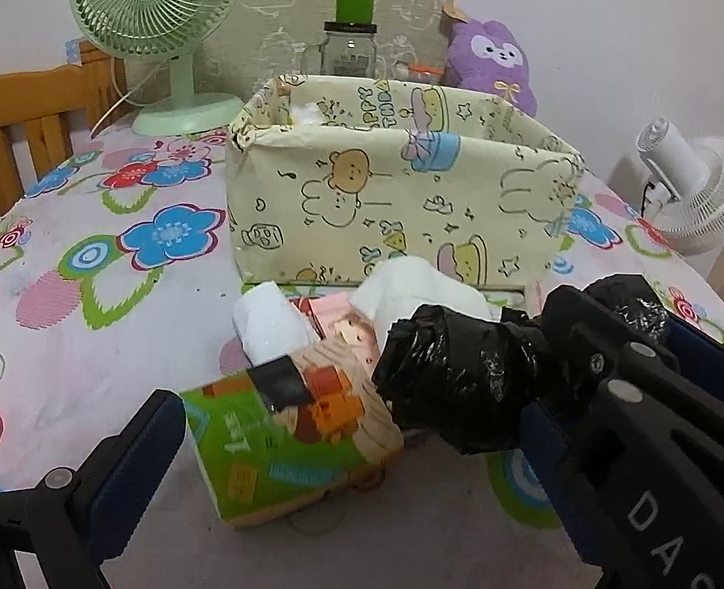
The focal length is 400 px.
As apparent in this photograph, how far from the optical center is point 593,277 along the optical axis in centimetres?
27.8

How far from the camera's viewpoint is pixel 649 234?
1.167ft

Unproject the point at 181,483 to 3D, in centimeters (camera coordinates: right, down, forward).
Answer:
(-7.3, 7.8, 14.0)

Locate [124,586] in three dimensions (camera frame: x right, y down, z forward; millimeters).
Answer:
(-86, 110, 100)

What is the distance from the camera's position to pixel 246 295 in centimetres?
20.2

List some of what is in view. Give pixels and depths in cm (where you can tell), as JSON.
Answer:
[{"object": "cream cartoon-print fabric bin", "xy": [398, 187], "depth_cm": 19.8}, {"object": "green lid", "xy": [355, 7], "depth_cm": 42.6}, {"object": "purple plush toy", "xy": [488, 63], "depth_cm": 50.6}, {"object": "green desk fan", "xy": [159, 12], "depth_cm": 31.9}, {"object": "white fan", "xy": [692, 187]}, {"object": "pink pack", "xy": [338, 318], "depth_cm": 21.0}]

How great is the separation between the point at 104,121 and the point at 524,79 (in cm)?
69.1

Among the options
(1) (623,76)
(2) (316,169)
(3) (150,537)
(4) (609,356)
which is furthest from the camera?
(1) (623,76)

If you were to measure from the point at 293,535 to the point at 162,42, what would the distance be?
0.490 metres

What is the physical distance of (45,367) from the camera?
6.65 inches

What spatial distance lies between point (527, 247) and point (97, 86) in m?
0.678

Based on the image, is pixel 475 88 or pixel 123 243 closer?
pixel 123 243

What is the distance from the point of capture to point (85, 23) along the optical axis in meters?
0.310

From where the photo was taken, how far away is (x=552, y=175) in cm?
19.5

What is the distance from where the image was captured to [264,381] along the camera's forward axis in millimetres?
145

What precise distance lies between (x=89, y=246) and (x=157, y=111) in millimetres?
320

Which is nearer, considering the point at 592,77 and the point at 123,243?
the point at 123,243

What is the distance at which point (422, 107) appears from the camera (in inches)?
12.03
